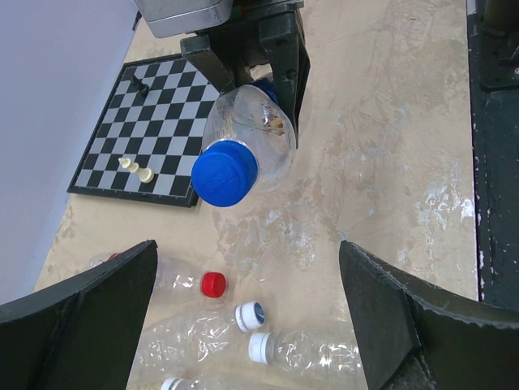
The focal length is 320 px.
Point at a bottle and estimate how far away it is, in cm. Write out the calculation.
Location: (188, 339)
Edge pixels: (183, 313), (201, 362)
Span in pixels = √((201 - 183)² + (362 - 313)²) = 52 px
Actual span ≈ 5.9 cm
Distance from the camera = focal length · actual span / span in pixels = 320 · 5.9 / 52 = 36.3 cm
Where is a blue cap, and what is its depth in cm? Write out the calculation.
Location: (224, 175)
Edge pixels: (202, 198), (247, 147)
Span in pixels = √((247 - 202)² + (198 - 147)²) = 68 px
Actual span ≈ 3.7 cm
Distance from the camera = focal length · actual span / span in pixels = 320 · 3.7 / 68 = 17.4 cm
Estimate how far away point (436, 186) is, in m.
0.364
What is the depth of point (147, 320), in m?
0.455
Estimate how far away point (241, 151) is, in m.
0.168
